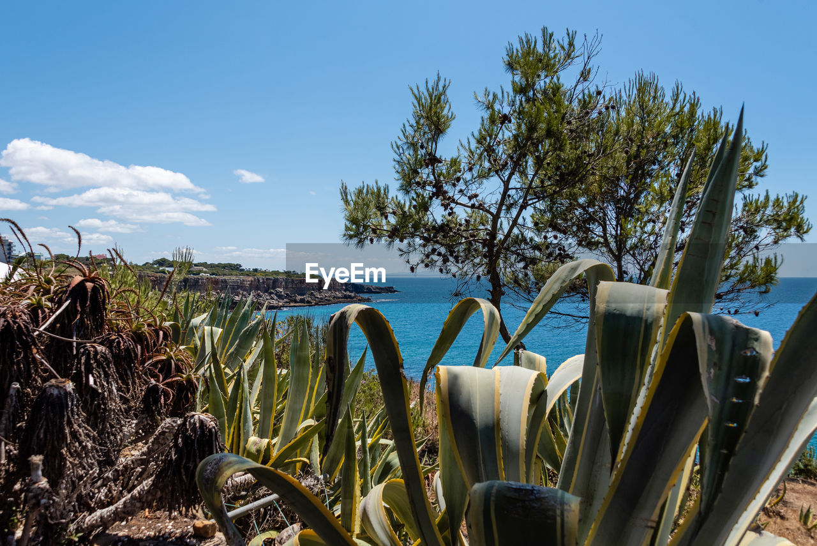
The camera is separated from the agave leaf located at (587,417) by 5.5 ft.
